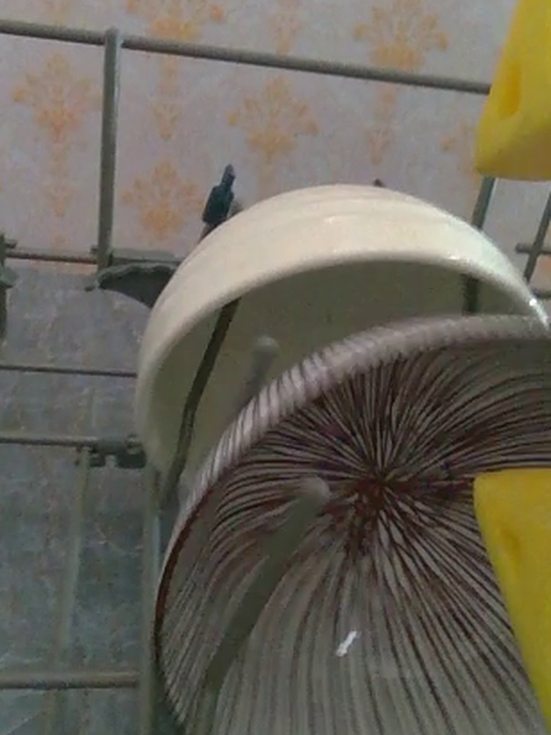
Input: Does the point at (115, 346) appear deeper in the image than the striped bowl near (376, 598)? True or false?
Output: True.
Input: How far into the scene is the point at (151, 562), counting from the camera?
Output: About 24.9 cm.
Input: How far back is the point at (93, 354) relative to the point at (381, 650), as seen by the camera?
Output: About 19.0 cm.
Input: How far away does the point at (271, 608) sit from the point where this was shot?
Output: About 16.2 cm.
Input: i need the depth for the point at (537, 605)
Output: About 7.5 cm.
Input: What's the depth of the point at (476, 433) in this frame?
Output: About 16.1 cm.
